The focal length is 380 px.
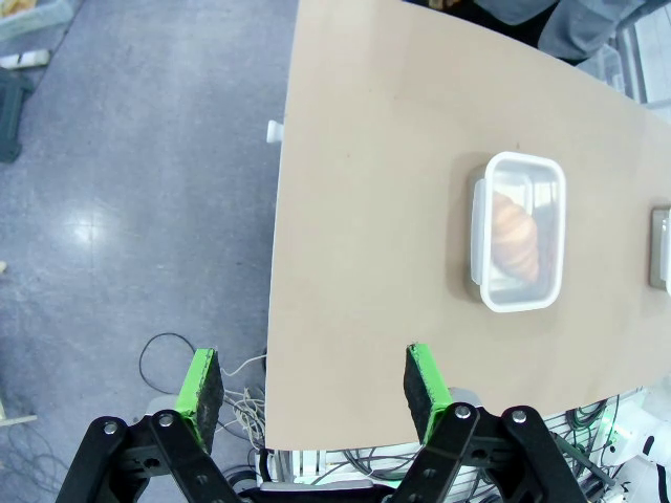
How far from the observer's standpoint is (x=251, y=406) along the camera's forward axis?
1.368 m

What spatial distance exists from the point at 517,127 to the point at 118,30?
144.3 cm

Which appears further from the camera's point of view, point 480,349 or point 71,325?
point 71,325

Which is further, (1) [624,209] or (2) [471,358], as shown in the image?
(1) [624,209]

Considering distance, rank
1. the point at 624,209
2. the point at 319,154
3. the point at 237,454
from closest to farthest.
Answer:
the point at 319,154
the point at 624,209
the point at 237,454

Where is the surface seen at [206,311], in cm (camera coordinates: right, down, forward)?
(-44.1, 18.9, 132.1)

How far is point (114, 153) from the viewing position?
46.87 inches

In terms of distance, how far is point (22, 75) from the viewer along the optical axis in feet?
3.368

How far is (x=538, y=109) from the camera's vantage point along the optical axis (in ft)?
1.542

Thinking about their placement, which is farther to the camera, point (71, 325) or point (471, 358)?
point (71, 325)

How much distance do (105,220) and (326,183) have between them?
1.124 metres

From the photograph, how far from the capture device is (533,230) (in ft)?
1.568

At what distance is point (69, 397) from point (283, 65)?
157.2 cm

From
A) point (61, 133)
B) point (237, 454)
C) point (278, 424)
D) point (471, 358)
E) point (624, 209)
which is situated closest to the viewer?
point (278, 424)

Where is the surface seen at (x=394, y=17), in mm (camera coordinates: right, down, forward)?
(86, -312, 416)

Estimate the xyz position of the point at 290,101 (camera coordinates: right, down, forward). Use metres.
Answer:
(-0.042, -0.180, 0.406)

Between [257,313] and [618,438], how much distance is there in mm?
1258

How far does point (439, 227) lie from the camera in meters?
0.459

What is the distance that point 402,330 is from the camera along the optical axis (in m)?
0.465

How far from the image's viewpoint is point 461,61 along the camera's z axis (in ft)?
1.443

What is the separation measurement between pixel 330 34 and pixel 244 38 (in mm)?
1044

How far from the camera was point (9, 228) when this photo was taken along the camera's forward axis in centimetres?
112.7

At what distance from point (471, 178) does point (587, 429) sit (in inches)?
32.37
